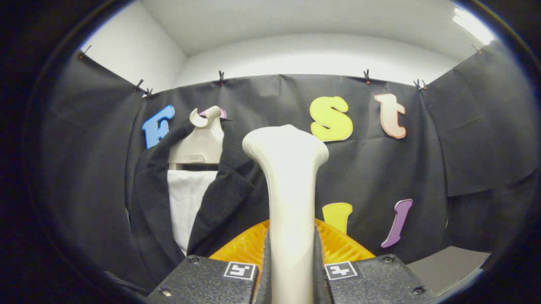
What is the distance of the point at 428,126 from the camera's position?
0.602 metres

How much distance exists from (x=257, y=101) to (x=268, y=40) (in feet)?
4.214

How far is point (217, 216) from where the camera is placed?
0.732 ft

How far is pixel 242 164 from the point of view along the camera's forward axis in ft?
0.851

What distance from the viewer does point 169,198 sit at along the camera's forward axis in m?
0.262

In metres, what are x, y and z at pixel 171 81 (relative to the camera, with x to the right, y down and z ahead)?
(-1.234, -0.947, 1.561)

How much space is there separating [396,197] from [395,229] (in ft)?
0.650

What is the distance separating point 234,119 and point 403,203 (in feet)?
3.084

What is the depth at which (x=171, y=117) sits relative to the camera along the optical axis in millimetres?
790

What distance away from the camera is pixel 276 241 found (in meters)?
0.100

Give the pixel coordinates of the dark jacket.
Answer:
(152, 208)

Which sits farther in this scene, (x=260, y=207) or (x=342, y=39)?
(x=342, y=39)

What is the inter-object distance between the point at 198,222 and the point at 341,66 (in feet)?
4.718

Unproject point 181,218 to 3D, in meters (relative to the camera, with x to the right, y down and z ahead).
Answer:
(-0.165, 0.134, 0.246)

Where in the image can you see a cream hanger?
[200, 143]

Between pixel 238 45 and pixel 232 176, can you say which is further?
pixel 238 45

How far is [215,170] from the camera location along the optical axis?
0.288 metres

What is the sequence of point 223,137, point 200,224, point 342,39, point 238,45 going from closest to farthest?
point 200,224 < point 223,137 < point 342,39 < point 238,45

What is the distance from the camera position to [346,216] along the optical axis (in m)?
0.569

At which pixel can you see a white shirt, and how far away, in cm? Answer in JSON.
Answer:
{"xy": [185, 205], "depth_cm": 25.5}

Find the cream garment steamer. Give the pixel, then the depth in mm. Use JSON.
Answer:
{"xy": [290, 208], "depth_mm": 112}
